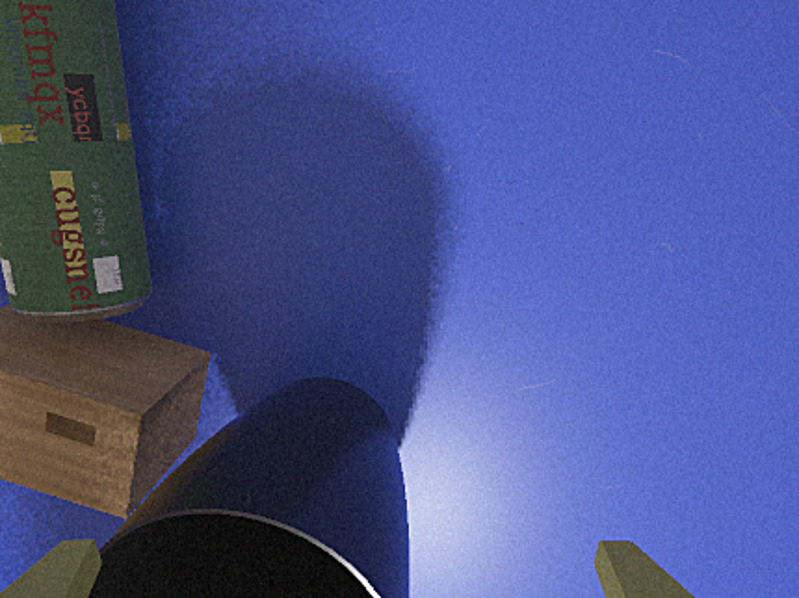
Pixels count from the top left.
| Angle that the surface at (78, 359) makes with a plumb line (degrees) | 0 degrees |
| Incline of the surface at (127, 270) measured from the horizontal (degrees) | 72 degrees |
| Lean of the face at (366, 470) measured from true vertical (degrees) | 5 degrees |
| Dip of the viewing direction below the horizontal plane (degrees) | 75 degrees |
